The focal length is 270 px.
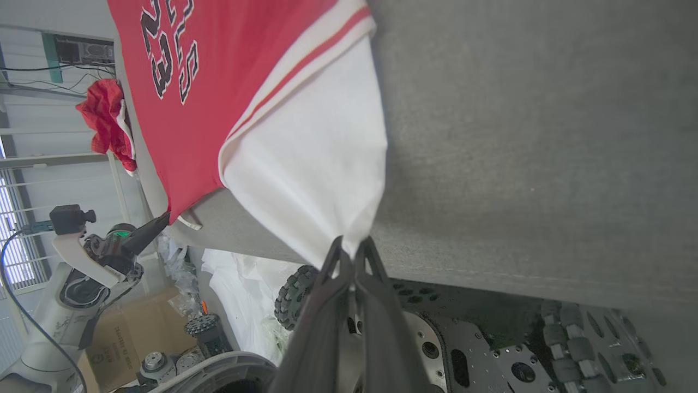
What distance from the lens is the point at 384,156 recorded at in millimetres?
111

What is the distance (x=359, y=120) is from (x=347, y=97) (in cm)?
1.1

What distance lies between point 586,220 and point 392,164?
0.219ft

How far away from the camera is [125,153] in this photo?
0.552 m

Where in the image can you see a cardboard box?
(117, 339)

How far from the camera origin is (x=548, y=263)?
8.7 centimetres

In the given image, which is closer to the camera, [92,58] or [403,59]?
[403,59]

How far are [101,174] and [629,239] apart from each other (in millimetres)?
2922

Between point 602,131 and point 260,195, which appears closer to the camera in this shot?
point 602,131

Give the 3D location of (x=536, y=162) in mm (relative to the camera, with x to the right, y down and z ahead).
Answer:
(55, -17, 79)

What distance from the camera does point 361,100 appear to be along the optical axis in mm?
110

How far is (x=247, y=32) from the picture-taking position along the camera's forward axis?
5.77 inches

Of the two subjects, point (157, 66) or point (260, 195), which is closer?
point (260, 195)

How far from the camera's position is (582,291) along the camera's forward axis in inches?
3.24

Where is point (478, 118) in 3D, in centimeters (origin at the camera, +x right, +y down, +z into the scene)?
(4.1, -3.2, 8.6)

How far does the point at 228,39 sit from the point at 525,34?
16.4cm

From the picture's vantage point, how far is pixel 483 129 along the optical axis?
86mm

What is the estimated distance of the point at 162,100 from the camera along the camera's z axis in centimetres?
29.7

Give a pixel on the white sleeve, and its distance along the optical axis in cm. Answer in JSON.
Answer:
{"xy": [311, 164], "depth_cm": 13.4}

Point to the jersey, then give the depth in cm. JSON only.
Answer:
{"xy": [202, 109], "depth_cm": 22.3}
